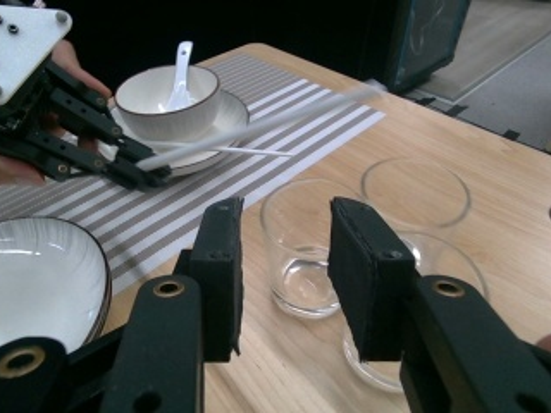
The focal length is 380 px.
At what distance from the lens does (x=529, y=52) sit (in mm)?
2151

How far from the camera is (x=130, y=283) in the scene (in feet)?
1.023

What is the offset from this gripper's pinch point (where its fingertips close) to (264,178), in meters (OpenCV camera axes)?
(-0.015, -0.037, 0.294)

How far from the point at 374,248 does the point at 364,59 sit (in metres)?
1.571

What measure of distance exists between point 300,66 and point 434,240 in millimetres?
451

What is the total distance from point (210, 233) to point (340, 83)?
0.520 meters

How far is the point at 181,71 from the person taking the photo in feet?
1.440

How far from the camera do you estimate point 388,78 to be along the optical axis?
5.025 feet

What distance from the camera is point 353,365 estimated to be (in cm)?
25.8

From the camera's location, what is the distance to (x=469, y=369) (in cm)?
4.8

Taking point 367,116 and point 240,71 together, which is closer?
point 367,116

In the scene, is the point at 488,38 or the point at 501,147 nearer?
the point at 501,147

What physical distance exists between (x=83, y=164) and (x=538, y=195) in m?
0.410

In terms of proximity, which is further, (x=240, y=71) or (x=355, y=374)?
(x=240, y=71)

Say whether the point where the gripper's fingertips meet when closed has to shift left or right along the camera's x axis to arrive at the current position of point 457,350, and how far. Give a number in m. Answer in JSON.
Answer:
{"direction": "right", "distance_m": 0.022}

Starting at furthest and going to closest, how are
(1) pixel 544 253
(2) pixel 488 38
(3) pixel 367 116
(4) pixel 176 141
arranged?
1. (2) pixel 488 38
2. (3) pixel 367 116
3. (4) pixel 176 141
4. (1) pixel 544 253

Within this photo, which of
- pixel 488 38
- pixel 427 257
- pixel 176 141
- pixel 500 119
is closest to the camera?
pixel 427 257

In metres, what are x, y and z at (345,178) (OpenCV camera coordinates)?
(0.073, -0.030, 0.405)

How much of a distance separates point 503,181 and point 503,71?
1976mm

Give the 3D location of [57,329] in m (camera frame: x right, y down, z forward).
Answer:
(-0.162, 0.092, 0.268)

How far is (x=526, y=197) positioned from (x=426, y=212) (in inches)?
6.31

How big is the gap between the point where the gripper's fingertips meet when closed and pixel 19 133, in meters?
0.191

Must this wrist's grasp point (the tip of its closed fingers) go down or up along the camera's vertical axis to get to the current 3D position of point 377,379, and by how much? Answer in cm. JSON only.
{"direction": "down", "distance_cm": 10.7}

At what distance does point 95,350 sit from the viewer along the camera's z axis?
0.062 m

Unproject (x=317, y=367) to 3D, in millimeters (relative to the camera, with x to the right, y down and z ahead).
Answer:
(29, 112, 261)

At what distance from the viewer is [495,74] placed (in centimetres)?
197.8

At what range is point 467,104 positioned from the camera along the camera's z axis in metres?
1.777
